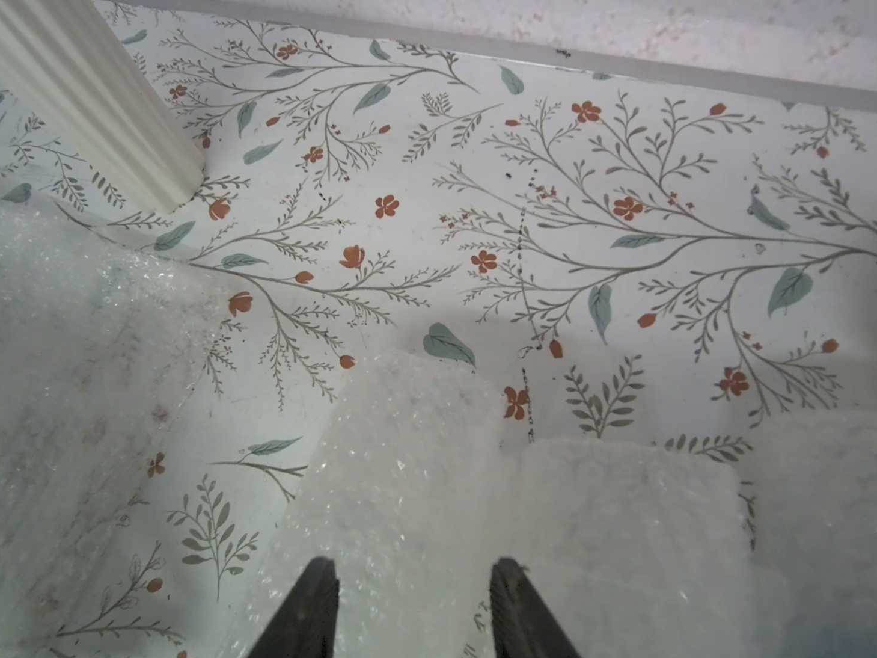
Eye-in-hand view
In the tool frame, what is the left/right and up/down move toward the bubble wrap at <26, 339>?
left by 25.0cm, down by 2.0cm
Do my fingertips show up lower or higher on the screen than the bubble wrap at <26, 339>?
lower
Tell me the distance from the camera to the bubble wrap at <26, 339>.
25.9cm
